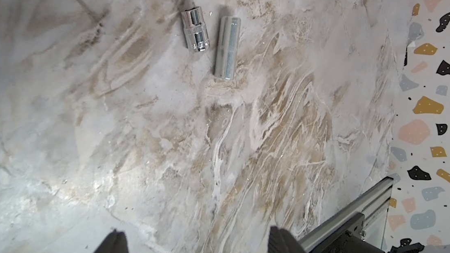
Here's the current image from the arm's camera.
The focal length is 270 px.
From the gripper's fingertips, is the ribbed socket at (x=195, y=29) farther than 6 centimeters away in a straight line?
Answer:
Yes
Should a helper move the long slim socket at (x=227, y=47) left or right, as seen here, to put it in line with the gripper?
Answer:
left
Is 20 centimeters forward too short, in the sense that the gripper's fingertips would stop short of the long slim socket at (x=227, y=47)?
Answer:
No
